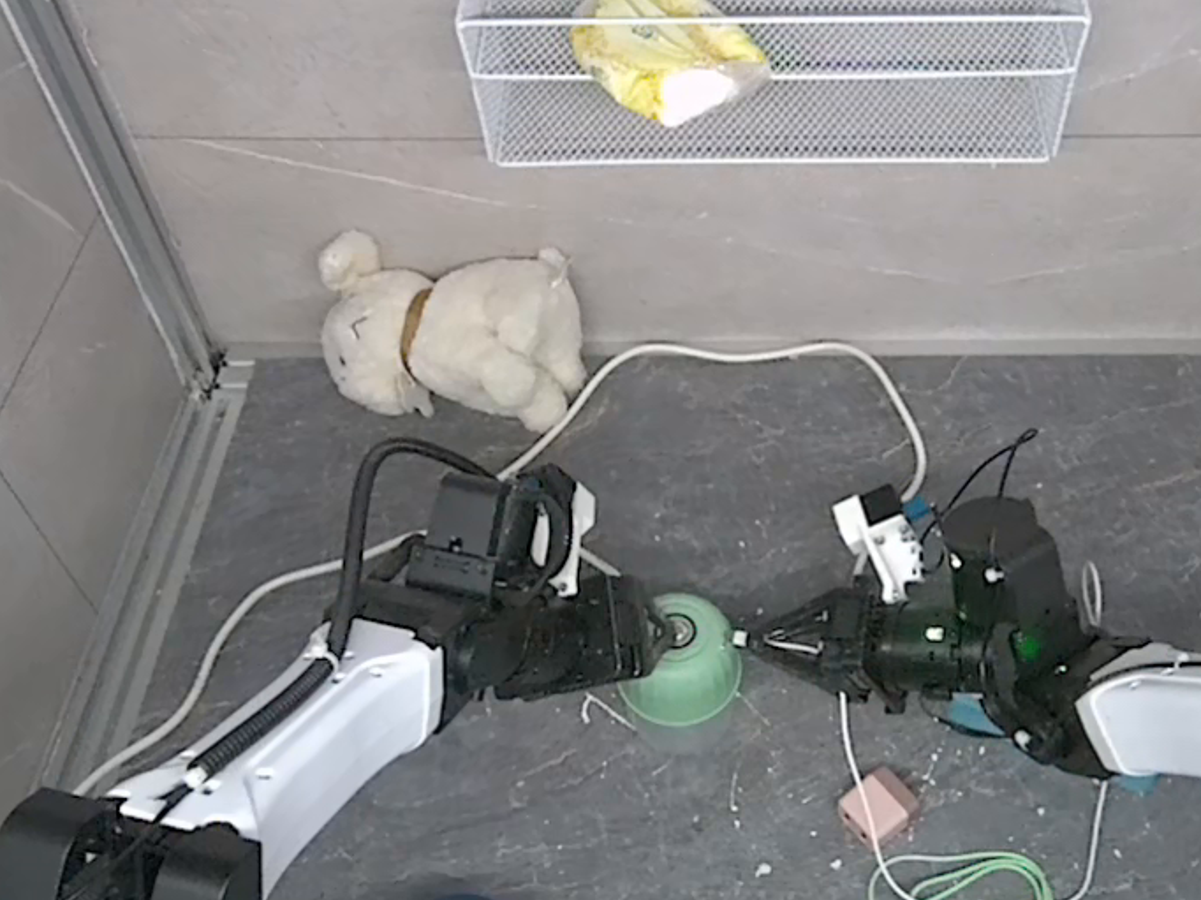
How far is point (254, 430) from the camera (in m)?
1.191
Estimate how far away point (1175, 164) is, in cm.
109.6
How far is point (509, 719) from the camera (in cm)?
98.8
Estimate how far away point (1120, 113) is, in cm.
105.6
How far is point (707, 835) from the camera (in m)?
0.928
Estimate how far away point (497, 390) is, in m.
1.096
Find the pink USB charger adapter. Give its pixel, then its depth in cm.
(881, 805), 91.5 cm
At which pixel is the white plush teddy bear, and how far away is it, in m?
(488, 333), 1.110 m
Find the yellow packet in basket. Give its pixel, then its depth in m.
(655, 41), 0.870 m
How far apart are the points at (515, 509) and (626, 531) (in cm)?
36.1
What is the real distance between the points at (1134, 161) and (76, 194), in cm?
90.3
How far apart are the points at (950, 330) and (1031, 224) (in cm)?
14.1
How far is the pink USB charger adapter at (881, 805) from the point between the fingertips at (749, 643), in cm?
15.4
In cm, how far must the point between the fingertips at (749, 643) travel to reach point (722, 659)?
2.2
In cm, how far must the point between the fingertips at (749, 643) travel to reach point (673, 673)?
5.7
